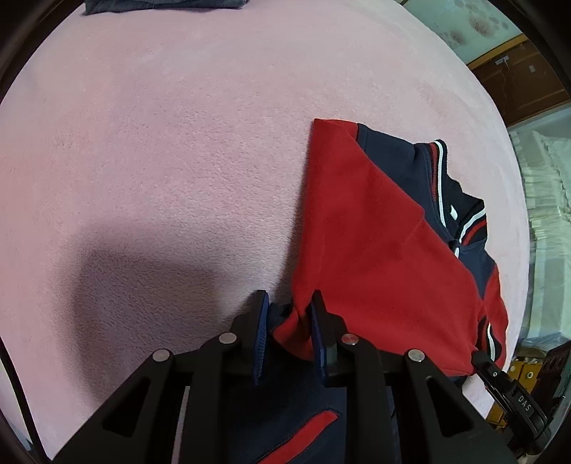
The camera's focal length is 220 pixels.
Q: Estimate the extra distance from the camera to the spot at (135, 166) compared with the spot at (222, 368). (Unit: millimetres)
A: 33 mm.
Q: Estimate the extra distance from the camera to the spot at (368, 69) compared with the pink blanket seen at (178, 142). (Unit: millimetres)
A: 62 mm.
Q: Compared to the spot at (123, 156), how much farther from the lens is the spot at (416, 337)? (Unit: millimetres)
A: 33 mm.
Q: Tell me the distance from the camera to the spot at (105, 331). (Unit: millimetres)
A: 81 mm.
